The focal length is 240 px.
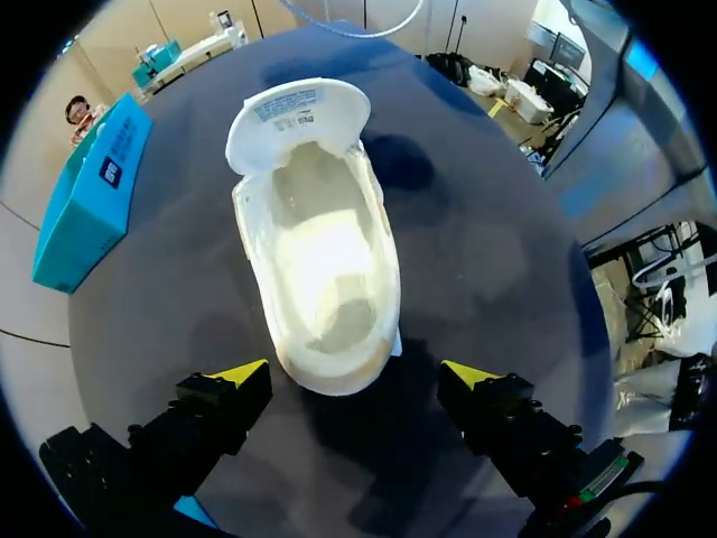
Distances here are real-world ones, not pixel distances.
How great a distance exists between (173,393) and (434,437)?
294mm

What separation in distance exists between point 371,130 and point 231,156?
23.7 cm

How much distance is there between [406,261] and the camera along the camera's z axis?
0.741 feet

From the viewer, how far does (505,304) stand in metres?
0.212

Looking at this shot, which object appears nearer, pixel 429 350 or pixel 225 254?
pixel 429 350

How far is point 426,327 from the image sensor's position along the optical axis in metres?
0.209

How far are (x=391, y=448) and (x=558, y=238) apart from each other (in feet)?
1.068

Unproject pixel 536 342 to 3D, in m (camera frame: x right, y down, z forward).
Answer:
(0.199, 0.075, 0.200)

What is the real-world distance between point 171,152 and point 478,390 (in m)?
0.508

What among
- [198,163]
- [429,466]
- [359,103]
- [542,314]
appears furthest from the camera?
[198,163]

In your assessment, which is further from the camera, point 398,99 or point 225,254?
point 398,99

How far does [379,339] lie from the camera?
11.1 centimetres

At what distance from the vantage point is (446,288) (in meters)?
0.218

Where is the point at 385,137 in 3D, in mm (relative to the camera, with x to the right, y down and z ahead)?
(38, -178, 270)

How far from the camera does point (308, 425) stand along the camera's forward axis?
0.616 ft

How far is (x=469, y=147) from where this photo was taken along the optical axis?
0.266 m

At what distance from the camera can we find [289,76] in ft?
1.076
